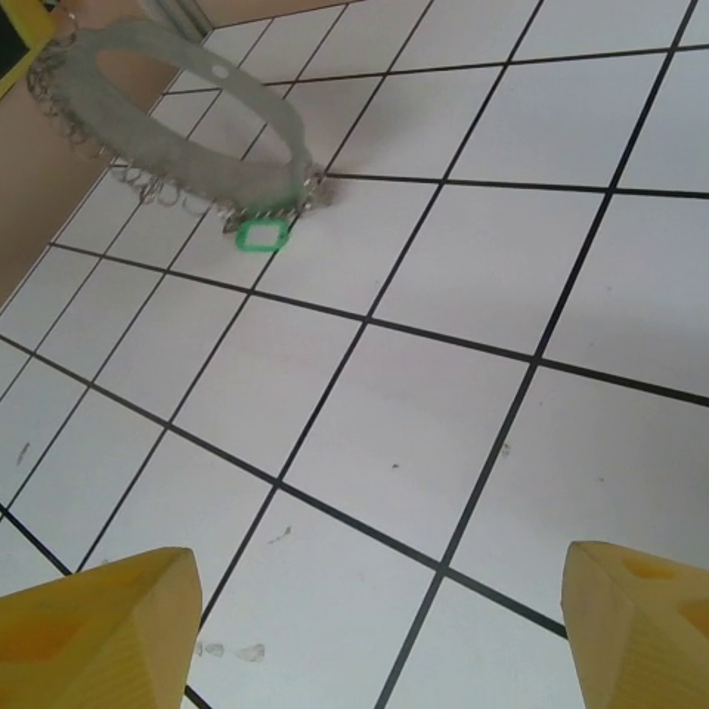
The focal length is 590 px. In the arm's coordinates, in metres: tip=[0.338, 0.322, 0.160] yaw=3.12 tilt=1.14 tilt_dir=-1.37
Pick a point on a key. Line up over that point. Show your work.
Key: at (260, 235)
Spot straight below the gripper: (569, 682)
Offset right in the picture ≈ -0.150 m
Offset up in the picture ≈ 0.284 m
Picture right, in the arm's axes = (cos(yaw), sin(yaw)) = (cos(3.12), sin(3.12)) = (-1.000, 0.022)
Picture up, in the arm's axes = (-sin(yaw), cos(yaw)) = (-0.022, -1.000)
Move = offset right · picture right + offset up · picture up = -0.150 · (-1.000, 0.022) + 0.284 · (-0.022, -1.000) = (0.144, -0.287) m
New position = tip + move = (0.338, 0.322) + (0.144, -0.287) = (0.482, 0.035) m
Distance to move = √(0.144² + (-0.287)²) = 0.321 m
Lined up already (within 0.02 m)? 0.321 ≥ 0.02, so no
